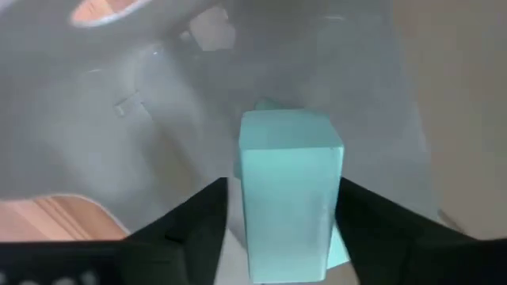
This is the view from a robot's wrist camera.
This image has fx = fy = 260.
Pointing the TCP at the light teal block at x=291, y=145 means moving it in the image up.
